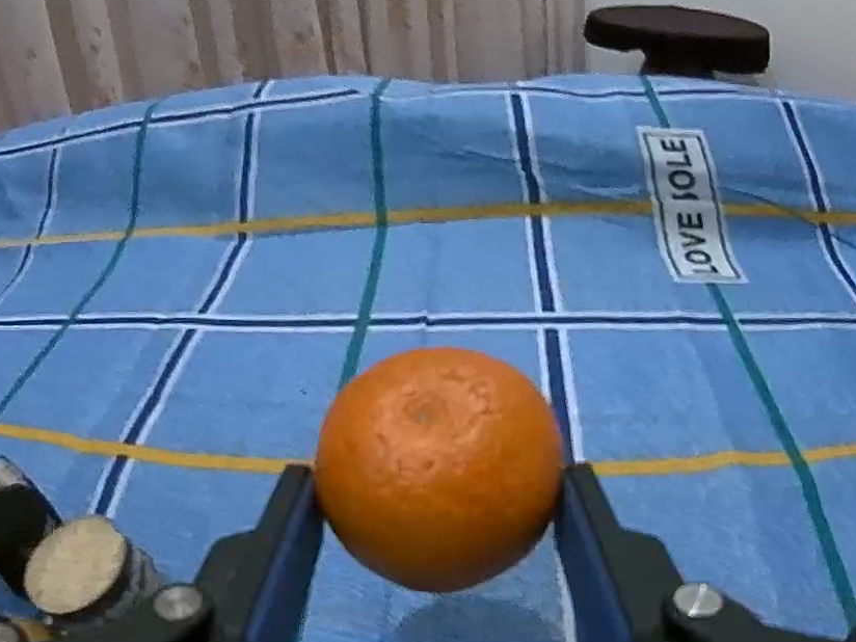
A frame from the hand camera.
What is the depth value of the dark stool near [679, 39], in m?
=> 1.699 m from the camera.
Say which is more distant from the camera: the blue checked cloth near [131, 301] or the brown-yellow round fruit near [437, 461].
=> The blue checked cloth is further away.
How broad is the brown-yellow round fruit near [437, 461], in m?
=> I'd put it at 0.042 m.
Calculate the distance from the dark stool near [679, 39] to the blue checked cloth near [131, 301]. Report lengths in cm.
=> It's about 187.4 cm.
